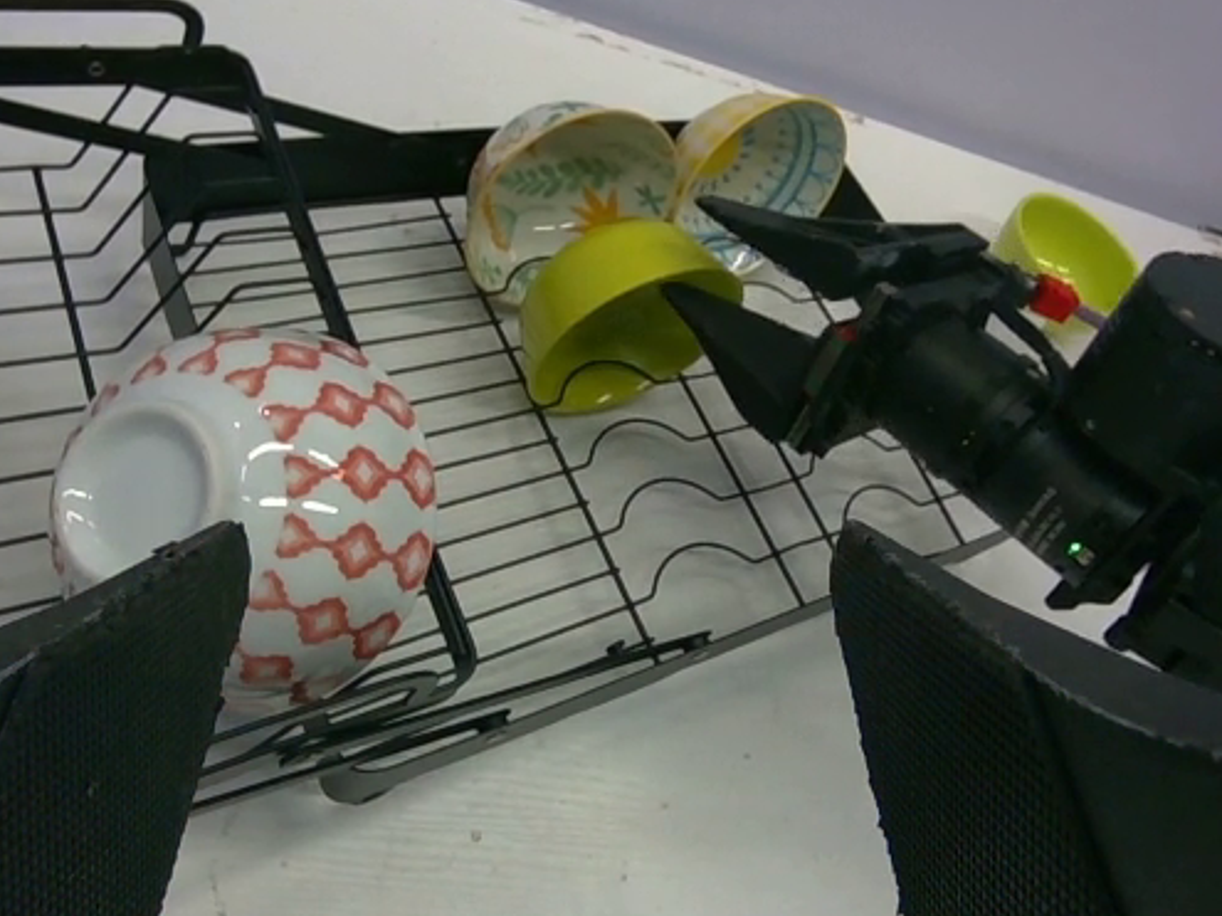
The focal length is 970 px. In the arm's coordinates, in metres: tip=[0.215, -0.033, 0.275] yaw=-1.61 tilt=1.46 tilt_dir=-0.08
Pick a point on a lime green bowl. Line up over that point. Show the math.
Lime green bowl: pixel (606, 339)
Going straight down, the gripper lands at: (292, 883)
Offset right in the picture ≈ 0.105 m
Offset up in the picture ≈ 0.243 m
Picture right, in the arm's axes = (cos(yaw), sin(yaw)) = (cos(-1.61), sin(-1.61)) = (-0.039, -0.999)
Picture up, in the arm's axes = (-sin(yaw), cos(yaw)) = (0.999, -0.039)
Move = offset right · picture right + offset up · picture up = 0.105 · (-0.039, -0.999) + 0.243 · (0.999, -0.039) = (0.239, -0.114) m
Goal = tip + move = (0.215, -0.033) + (0.239, -0.114) = (0.454, -0.147) m
Length of the move = √(0.239² + (-0.114)²) = 0.265 m
Lined up before moving (within 0.02 m)? 0.265 ≥ 0.02, so no
